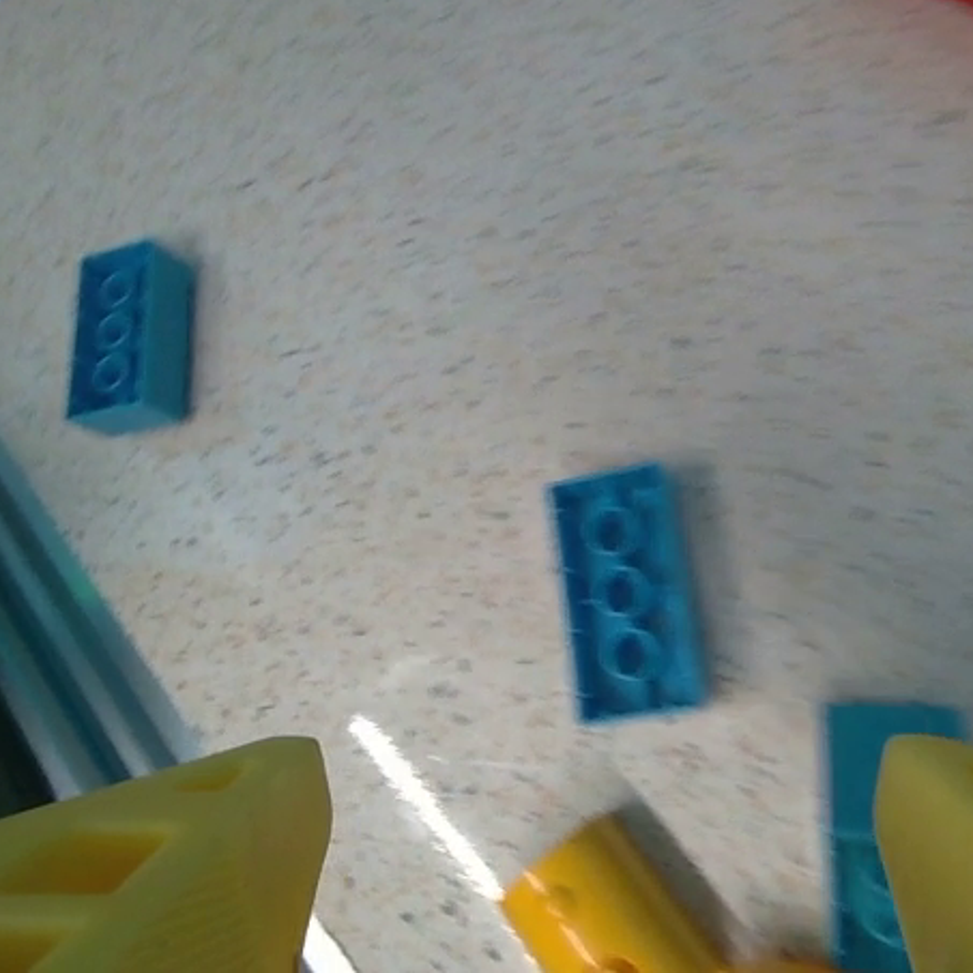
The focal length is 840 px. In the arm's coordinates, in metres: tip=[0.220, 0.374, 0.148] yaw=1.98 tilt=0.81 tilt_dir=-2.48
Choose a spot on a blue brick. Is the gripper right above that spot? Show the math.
Blue brick: pixel (628, 587)
Going straight down, the gripper lands at: (730, 759)
Error right in the image ≈ -0.022 m
Error up in the image ≈ 0.042 m
Image right, in the arm's axes = (cos(yaw), sin(yaw)) = (cos(1.98), sin(1.98)) = (-0.398, 0.917)
Image up, in the arm's axes = (-sin(yaw), cos(yaw)) = (-0.917, -0.398)
Move = error right · image right + error up · image up = -0.022 · (-0.398, 0.917) + 0.042 · (-0.917, -0.398) = (-0.030, -0.037) m
Target = tip + move = (0.220, 0.374) + (-0.030, -0.037) = (0.190, 0.337) m
Length of the move = √((-0.030)² + (-0.037)²) = 0.048 m
Lined up (within 0.02 m)? 0.048 ≥ 0.02, so no
